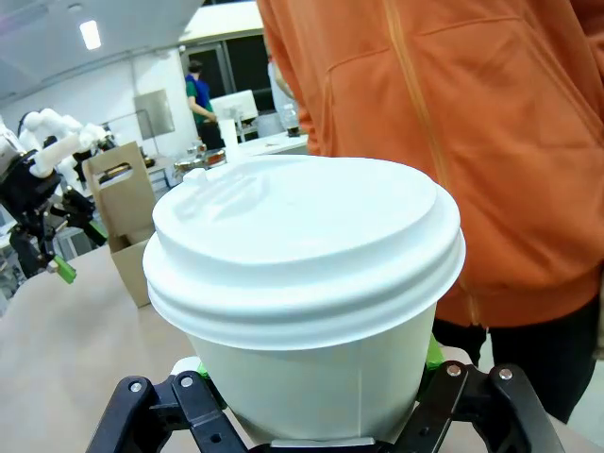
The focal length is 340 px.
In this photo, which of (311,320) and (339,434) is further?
(339,434)

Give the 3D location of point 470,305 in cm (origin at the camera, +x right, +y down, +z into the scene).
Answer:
(16.6, 7.0, 30.7)

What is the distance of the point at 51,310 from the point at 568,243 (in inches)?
28.85

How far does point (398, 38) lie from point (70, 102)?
650.2cm

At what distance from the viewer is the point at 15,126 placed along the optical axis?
4.306 metres

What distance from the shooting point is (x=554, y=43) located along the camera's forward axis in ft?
0.537

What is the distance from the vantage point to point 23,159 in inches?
12.50

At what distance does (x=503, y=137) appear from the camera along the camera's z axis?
0.209 meters

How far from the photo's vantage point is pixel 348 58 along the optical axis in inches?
10.49

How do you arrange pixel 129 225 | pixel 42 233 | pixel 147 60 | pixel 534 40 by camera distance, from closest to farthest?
pixel 534 40 → pixel 42 233 → pixel 129 225 → pixel 147 60

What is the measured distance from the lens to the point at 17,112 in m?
4.255

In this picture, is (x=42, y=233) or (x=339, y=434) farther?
(x=42, y=233)

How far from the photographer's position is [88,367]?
1.129ft

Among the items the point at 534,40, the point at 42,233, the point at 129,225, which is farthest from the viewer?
the point at 129,225

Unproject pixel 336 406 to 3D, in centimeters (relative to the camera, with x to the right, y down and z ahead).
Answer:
(0.9, 4.3, 7.9)

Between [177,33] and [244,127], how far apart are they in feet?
6.956

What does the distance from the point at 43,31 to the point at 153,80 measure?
3.003m

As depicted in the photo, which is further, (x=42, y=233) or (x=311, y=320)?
(x=42, y=233)

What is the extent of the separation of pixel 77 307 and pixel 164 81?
612.2 cm

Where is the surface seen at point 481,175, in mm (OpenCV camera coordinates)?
(134, -44, 231)

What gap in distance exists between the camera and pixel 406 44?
224 mm

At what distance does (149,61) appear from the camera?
5.239 m

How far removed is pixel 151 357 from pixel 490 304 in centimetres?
36.6
